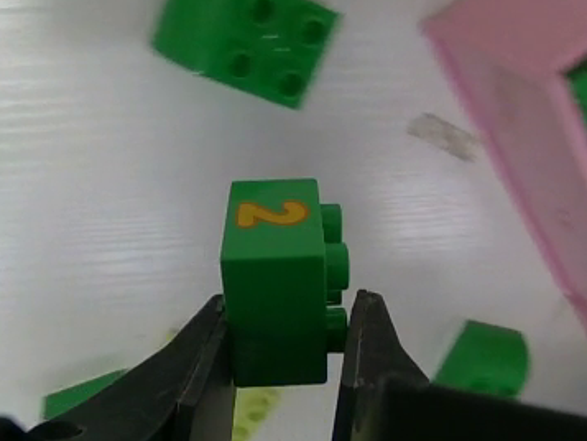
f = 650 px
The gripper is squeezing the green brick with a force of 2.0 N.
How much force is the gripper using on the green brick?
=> 2.0 N
is the dark green brick at column 280, row 275 nearer to camera compared to the surface at column 160, row 250
=> yes
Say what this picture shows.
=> A dark gripper is holding a green toy brick with a number on it above a pale surface.
What's the depth of the surface at column 298, row 390 in this frame? Use a full sentence.
=> The estimated depth of the surface at column 298, row 390 from the camera is 9.0 cm.
How far away from the viewer does the pink bin at column 530, row 137 sit? Use a full sentence.
=> The image puts the pink bin at column 530, row 137 at a depth of 19.4 cm.
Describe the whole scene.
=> Black gripper fingers hold a green toy brick over a whitish, shiny surface. More green bricks and a yellowish-green one lie around it, looking blurry. Part of a pink container is visible on the right.
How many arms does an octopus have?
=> Eight
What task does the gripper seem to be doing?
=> Picking up toy bricks
